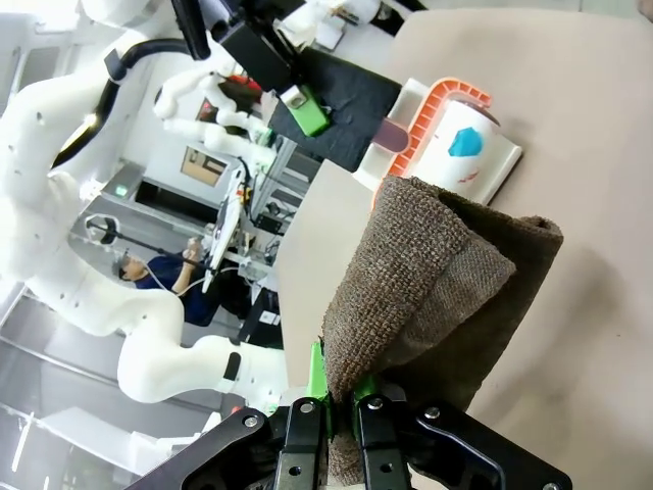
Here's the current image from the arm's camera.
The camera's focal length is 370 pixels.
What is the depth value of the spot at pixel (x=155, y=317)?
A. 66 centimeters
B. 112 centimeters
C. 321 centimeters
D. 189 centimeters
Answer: A
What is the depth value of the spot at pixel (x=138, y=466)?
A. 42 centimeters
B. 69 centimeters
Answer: B
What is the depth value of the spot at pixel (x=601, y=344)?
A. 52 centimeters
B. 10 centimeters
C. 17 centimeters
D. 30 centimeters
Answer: C
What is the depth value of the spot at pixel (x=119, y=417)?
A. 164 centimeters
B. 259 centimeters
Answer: B
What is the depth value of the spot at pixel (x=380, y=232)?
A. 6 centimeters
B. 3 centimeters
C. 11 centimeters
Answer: C
